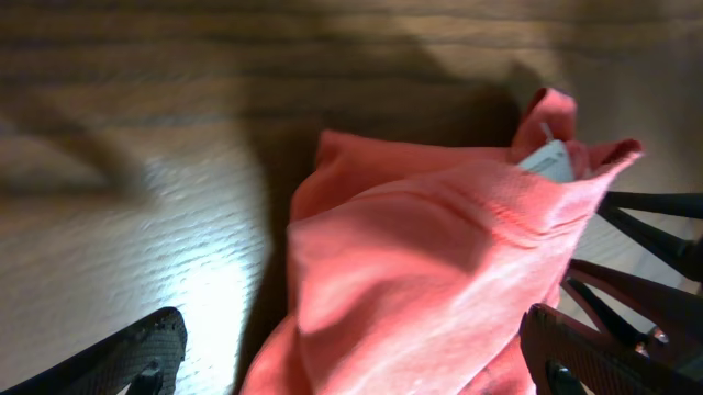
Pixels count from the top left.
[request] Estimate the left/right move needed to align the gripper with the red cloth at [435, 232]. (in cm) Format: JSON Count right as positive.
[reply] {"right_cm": 3.0}
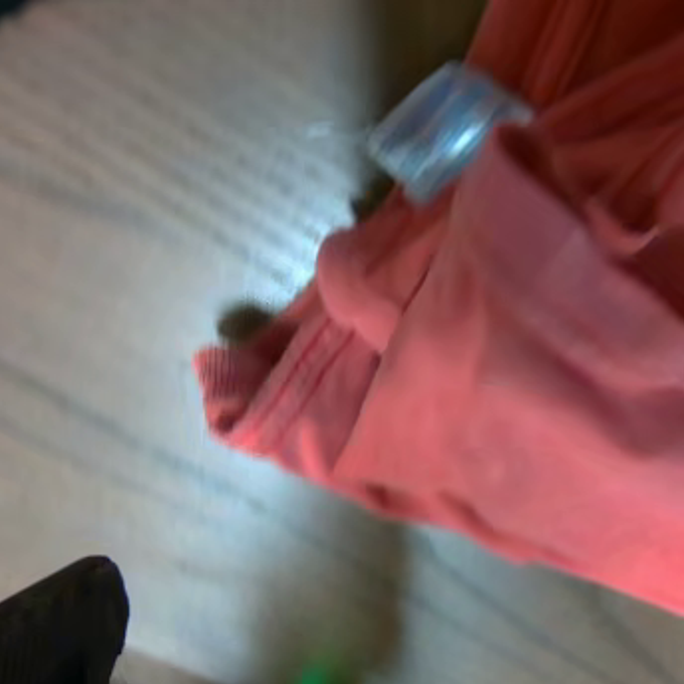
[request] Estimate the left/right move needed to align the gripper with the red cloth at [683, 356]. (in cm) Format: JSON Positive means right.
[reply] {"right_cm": 4.5}
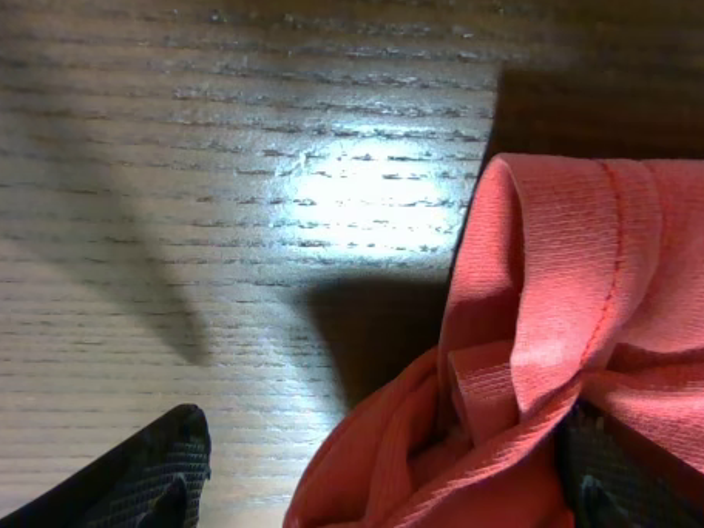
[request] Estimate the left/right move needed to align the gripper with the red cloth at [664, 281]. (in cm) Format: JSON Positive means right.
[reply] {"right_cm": 4.7}
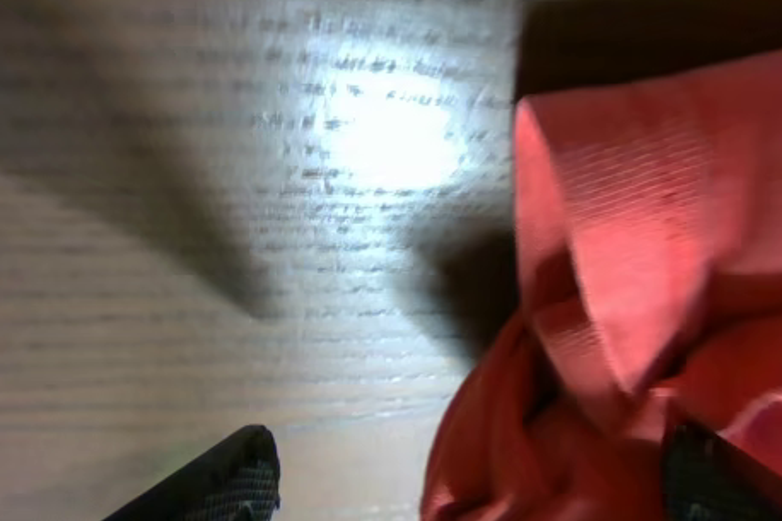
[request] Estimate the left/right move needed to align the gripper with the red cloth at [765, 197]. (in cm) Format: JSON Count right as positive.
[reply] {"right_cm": 4.1}
